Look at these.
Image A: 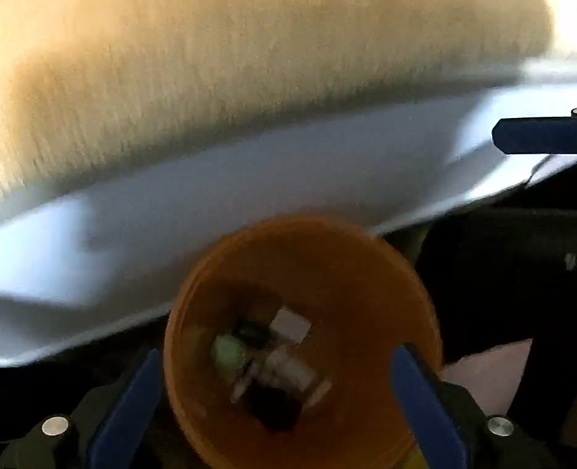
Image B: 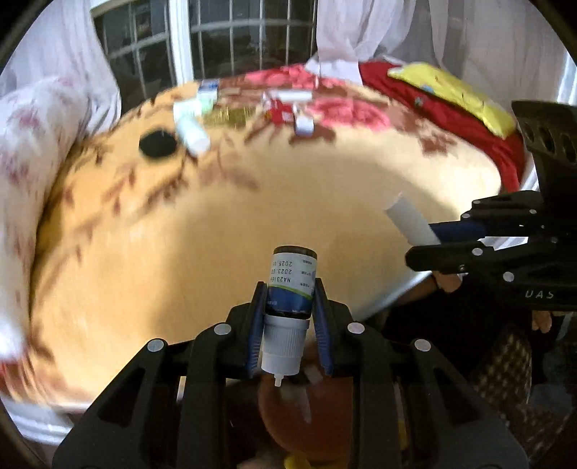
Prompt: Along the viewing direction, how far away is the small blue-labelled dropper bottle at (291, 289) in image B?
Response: 10.1cm

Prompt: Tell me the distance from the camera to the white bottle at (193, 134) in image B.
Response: 28.7cm

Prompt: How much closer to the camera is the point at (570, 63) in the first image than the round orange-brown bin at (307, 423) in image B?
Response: 21.8cm

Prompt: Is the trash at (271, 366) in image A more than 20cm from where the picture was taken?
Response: Yes

